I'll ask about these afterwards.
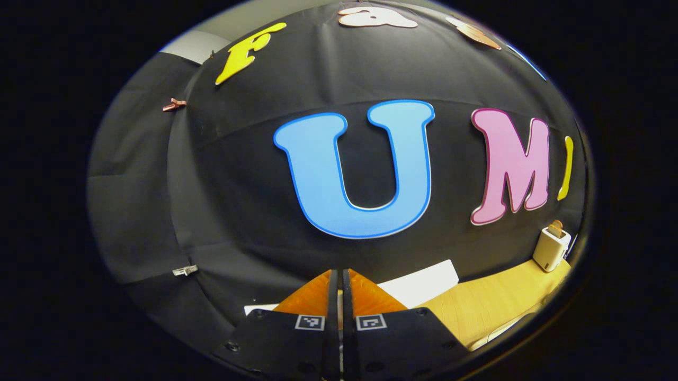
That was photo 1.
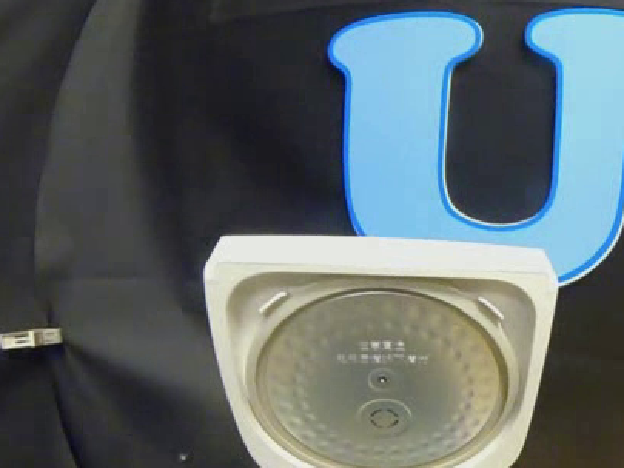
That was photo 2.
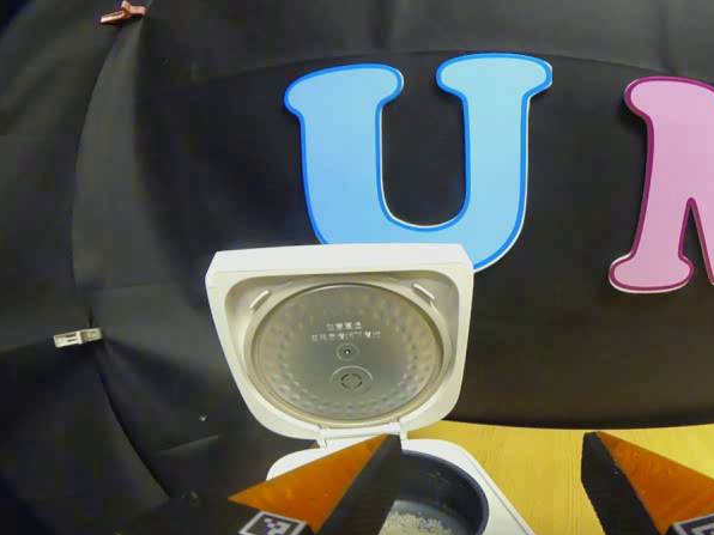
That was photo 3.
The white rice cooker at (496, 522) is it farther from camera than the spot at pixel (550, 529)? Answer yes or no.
no
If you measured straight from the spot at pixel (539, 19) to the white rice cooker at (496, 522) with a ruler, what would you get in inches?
24.0 in
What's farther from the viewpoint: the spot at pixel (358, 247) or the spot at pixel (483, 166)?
the spot at pixel (483, 166)
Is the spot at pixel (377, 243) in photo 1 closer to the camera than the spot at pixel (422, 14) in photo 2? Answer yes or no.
yes
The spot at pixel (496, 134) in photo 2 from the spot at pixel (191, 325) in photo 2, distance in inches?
21.1 in
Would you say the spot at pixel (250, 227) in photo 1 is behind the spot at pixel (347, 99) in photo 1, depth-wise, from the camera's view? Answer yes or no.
yes
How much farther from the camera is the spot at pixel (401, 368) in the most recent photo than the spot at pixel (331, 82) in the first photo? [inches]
4.0 in
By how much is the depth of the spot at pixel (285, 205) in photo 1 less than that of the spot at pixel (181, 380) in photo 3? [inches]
11.8 in
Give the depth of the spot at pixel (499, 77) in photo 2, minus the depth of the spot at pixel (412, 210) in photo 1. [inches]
3.3 in
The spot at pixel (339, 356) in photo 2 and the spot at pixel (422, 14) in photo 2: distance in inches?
14.3 in
